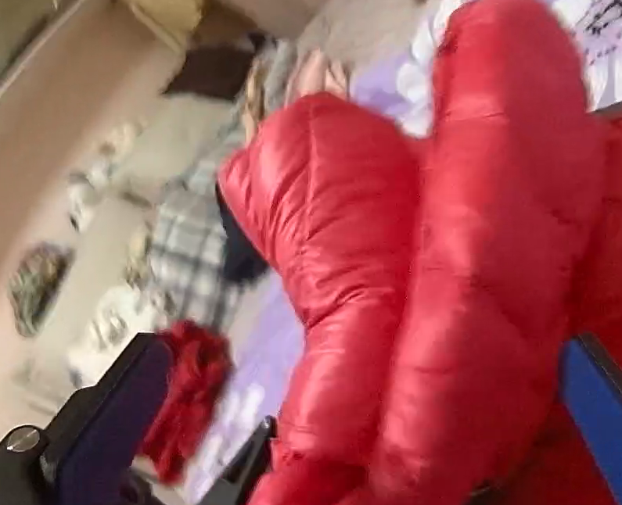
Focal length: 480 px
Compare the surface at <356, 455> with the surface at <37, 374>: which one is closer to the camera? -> the surface at <356, 455>
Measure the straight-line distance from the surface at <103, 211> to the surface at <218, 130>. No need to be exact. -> approx. 0.5 m
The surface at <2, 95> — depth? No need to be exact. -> approx. 1.4 m
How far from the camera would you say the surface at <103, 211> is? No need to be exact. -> approx. 1.5 m
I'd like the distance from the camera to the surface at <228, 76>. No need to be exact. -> approx. 1.6 m
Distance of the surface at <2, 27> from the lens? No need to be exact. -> approx. 1.4 m
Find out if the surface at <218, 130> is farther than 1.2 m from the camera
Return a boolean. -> true
